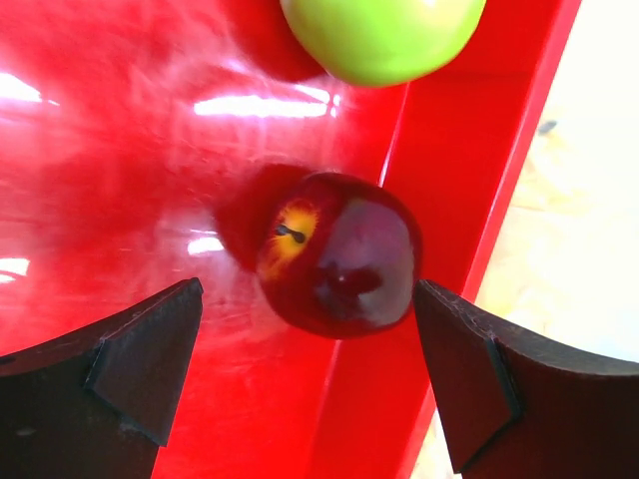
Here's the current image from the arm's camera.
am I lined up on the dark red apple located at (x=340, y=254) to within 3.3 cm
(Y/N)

Y

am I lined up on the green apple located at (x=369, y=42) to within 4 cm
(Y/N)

N

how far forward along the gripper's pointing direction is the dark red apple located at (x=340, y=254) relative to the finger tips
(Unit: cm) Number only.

1.3

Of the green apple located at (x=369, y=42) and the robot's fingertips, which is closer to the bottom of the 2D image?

the robot's fingertips

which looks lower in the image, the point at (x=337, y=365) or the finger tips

the point at (x=337, y=365)

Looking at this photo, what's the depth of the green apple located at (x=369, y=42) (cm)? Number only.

13.9

